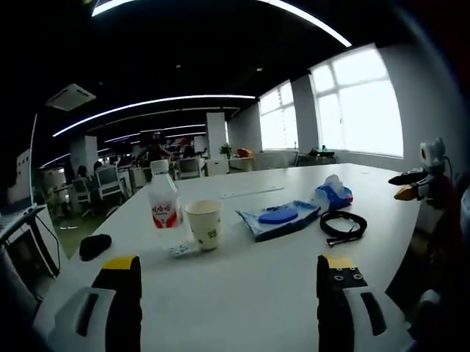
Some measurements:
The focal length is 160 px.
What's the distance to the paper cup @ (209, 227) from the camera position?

26.6cm

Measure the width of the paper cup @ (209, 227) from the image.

5.5cm

